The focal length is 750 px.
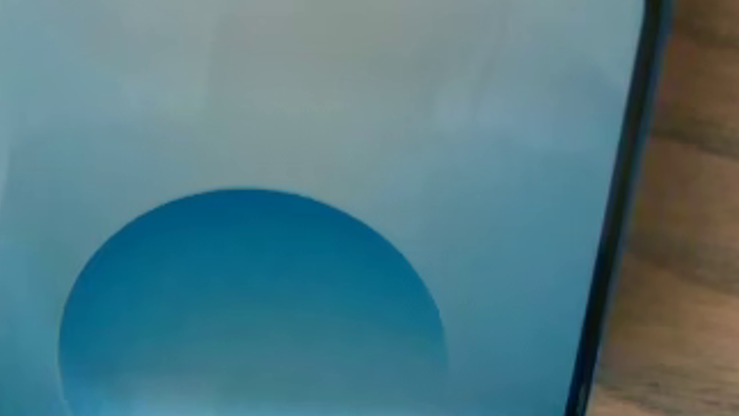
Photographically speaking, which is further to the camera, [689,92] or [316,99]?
[689,92]

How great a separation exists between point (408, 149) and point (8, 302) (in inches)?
1.84

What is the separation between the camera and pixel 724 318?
0.10m

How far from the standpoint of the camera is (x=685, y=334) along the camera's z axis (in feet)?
0.34

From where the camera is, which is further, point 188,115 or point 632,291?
point 632,291

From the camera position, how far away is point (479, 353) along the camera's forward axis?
0.09 metres

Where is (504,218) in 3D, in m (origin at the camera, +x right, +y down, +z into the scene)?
(0.014, 0.001, 0.081)

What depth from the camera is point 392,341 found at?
0.08m

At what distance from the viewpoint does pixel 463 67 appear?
0.247 feet

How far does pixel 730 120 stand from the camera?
0.10 m

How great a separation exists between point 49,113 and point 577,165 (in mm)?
54

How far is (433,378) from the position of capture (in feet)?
0.28

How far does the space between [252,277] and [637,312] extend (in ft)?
0.17

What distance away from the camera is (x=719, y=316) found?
0.10m

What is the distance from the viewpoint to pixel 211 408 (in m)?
0.08

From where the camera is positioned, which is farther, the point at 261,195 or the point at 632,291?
the point at 632,291

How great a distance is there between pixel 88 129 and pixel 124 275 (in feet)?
0.05

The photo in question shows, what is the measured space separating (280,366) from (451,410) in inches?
0.81

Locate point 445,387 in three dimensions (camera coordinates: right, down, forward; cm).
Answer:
(0.8, 2.1, 8.7)

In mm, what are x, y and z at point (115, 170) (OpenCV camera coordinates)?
(-26, -4, 74)

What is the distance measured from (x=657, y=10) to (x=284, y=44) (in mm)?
41
